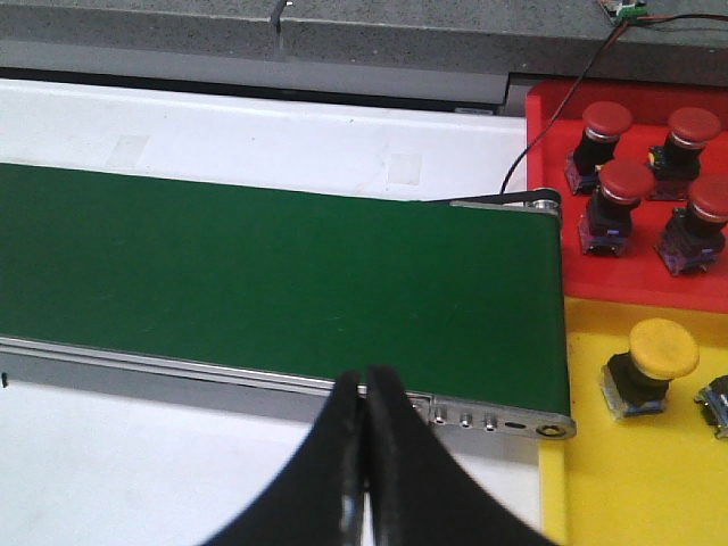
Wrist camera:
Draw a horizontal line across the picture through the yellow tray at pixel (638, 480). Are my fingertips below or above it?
In the picture, the fingertips are above the yellow tray at pixel (638, 480).
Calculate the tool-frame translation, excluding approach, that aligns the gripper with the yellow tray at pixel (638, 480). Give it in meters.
Jog 0.169 m right and 0.182 m down.
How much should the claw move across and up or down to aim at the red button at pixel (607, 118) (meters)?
Correction is 0.189 m right and 0.019 m up.
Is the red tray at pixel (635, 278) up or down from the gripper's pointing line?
To aim directly at the red tray at pixel (635, 278), the end effector must shift, in its own frame, down.
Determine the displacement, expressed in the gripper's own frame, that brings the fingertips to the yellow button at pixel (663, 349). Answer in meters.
Shift 0.169 m right, 0.090 m down and 0.188 m forward.
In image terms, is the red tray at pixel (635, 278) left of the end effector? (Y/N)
N
